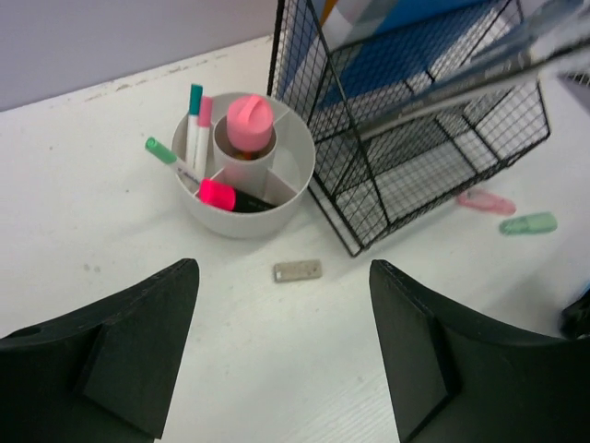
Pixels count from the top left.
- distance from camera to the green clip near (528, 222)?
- 499 millimeters
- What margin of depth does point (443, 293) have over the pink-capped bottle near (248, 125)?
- 136 millimeters
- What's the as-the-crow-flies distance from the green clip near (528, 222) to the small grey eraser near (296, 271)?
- 339 millimeters
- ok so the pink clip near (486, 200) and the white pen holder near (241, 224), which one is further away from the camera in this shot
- the pink clip
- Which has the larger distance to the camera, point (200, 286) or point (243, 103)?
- point (200, 286)
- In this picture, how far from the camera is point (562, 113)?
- 608 millimeters
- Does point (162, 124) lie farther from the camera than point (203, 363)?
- yes
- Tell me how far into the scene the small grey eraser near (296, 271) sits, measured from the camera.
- 418 millimeters
